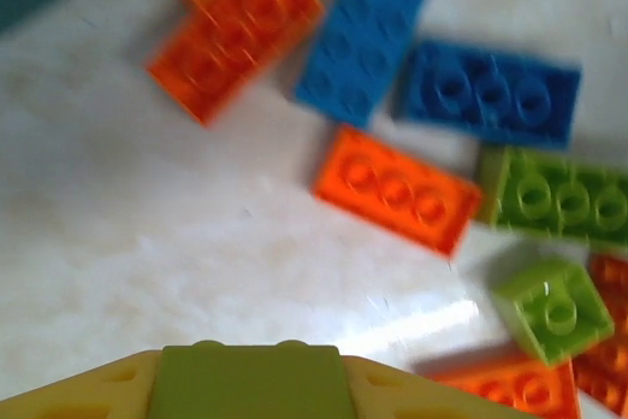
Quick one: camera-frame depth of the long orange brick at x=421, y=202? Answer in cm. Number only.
19.3
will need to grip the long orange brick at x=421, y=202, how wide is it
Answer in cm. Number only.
3.0
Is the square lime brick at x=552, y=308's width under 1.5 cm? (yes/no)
no
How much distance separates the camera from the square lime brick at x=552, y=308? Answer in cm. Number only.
19.2
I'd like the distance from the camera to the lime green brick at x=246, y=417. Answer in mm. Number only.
71
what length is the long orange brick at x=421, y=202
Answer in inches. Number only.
2.5
